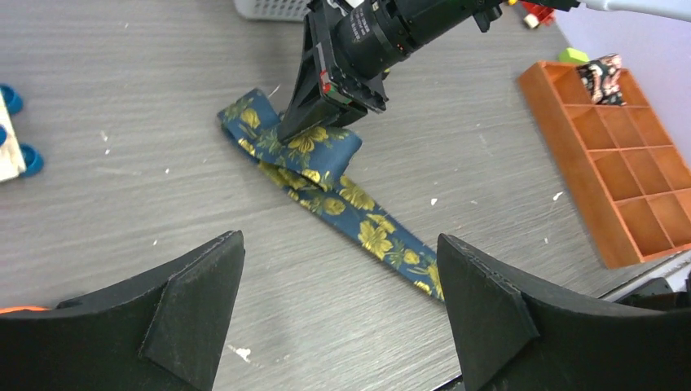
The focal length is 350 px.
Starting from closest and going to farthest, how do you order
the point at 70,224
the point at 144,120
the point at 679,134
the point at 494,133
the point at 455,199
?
the point at 70,224, the point at 144,120, the point at 455,199, the point at 494,133, the point at 679,134

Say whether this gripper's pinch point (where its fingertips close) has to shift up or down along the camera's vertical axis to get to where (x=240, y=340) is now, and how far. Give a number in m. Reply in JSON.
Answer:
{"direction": "down", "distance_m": 0.110}

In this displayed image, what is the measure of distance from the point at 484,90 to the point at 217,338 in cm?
57.0

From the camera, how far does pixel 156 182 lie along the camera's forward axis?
33.8 cm

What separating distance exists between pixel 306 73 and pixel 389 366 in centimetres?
29.7

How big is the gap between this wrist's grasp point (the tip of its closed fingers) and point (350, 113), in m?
0.195

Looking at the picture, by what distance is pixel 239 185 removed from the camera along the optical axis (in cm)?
36.6

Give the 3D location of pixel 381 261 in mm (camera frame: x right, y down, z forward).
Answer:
(40, 71, 390)

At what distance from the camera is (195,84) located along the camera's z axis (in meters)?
0.392

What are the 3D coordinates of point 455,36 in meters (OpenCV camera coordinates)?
(0.187, -0.275, 0.595)

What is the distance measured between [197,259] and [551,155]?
0.600 metres

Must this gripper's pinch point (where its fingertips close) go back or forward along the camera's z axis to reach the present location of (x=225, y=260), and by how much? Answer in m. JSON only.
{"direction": "back", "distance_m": 0.024}

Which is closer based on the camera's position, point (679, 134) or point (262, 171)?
point (262, 171)

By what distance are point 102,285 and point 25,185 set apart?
0.363 feet

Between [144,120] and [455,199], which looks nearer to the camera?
[144,120]

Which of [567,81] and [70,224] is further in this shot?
[567,81]

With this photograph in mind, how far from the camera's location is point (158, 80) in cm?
37.9

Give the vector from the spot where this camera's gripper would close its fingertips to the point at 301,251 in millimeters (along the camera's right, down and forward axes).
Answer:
(-42, 37, 214)

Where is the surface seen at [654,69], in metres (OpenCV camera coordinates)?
(0.583, -0.242, 0.656)

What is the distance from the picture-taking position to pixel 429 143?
1.578 feet

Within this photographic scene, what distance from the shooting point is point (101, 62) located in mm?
364

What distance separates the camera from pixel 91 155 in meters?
0.327

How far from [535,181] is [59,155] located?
0.588m

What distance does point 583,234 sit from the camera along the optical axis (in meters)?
0.523

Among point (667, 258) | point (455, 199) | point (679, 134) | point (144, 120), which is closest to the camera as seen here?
point (144, 120)

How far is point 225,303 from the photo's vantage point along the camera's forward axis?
125 millimetres

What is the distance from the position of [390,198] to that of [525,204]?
219 mm
